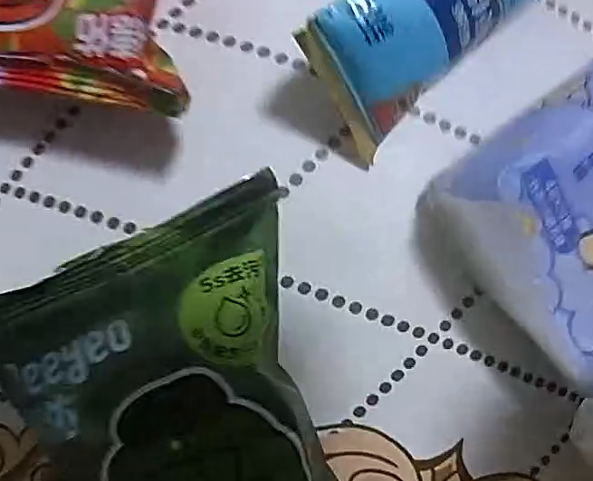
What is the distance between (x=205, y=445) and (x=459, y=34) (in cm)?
11.7

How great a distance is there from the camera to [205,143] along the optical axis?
14.6 centimetres

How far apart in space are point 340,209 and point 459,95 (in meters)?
0.049

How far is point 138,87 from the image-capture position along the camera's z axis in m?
0.122

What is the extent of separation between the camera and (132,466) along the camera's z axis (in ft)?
0.345

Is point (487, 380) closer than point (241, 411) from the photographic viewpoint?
No

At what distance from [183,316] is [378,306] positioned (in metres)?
0.060

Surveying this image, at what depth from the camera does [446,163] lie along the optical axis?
15.2 cm

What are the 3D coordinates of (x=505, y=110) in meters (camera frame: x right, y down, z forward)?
(0.061, -0.040, 0.153)

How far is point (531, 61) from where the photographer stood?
6.08 inches

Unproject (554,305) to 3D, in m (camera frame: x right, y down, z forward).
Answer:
(0.065, 0.014, 0.129)

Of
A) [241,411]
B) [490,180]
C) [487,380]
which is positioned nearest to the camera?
[241,411]

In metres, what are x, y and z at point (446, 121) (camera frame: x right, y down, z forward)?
(0.042, -0.035, 0.152)

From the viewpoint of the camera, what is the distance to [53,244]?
14.2 centimetres

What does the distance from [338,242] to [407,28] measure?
2.33 inches

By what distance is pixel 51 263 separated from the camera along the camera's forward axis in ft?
0.467

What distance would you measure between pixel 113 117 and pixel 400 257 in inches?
3.40

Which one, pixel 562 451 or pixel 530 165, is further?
pixel 562 451

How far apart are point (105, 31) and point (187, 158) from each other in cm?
4.2

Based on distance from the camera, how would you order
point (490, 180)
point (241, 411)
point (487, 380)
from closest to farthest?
point (241, 411)
point (490, 180)
point (487, 380)

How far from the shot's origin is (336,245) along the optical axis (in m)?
0.149

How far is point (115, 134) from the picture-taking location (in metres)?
0.144
